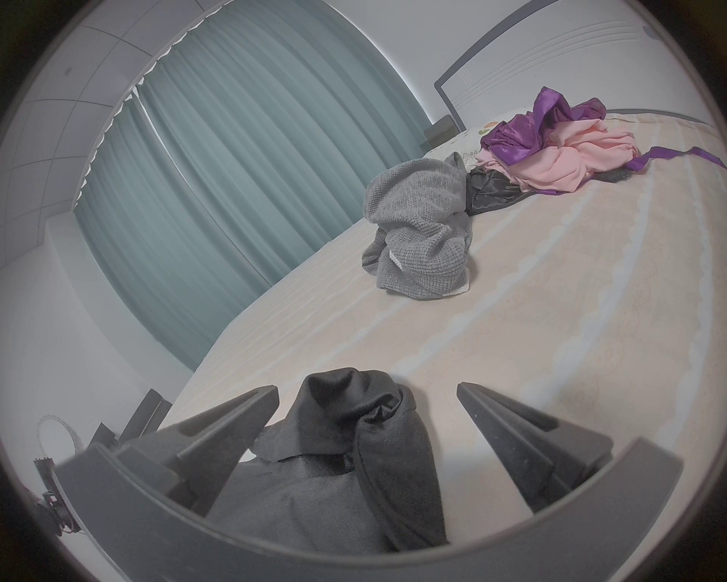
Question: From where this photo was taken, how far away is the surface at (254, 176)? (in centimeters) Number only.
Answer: 112.3

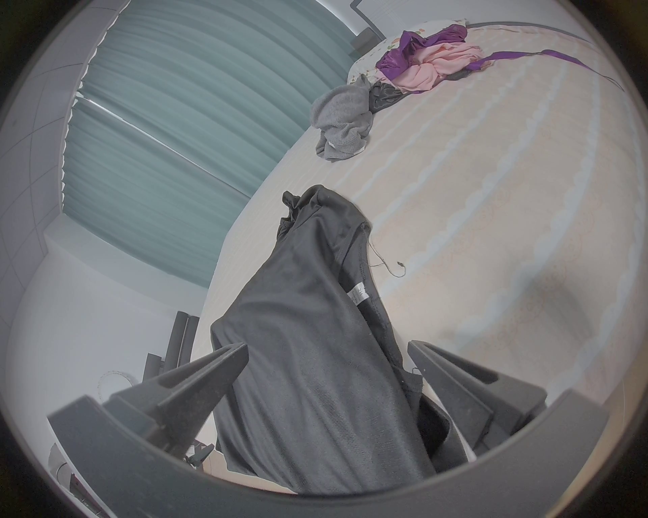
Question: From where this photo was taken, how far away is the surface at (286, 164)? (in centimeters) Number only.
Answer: 86.2

